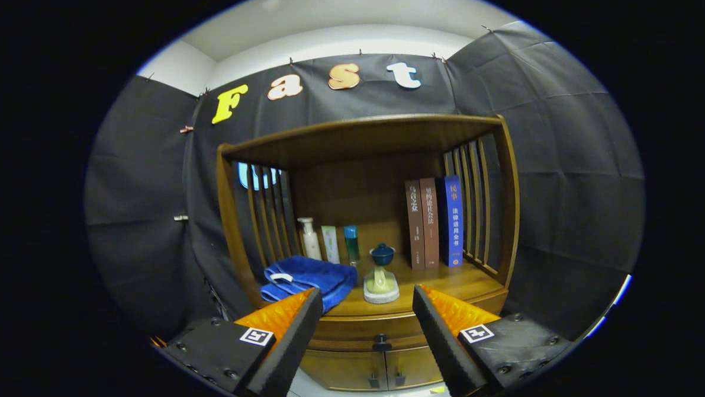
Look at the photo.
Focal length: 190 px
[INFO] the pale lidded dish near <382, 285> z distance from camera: 34 cm
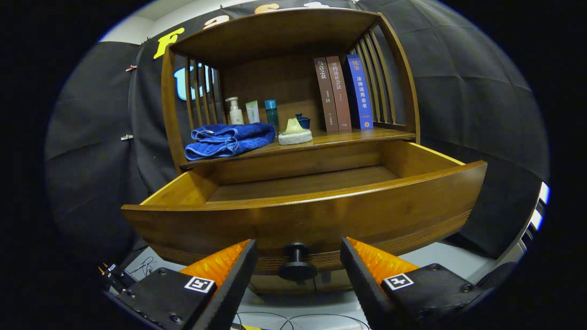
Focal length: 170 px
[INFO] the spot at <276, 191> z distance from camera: 41 cm
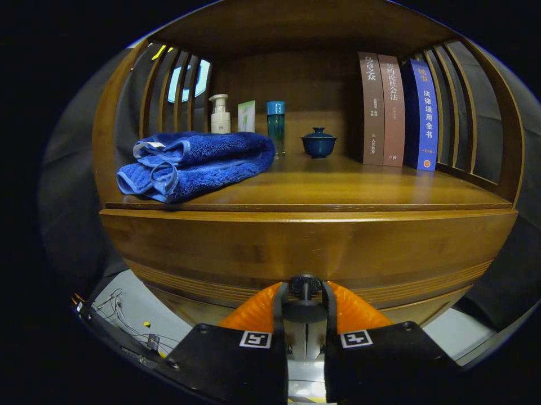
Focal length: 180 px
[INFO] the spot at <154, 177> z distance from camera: 15 cm
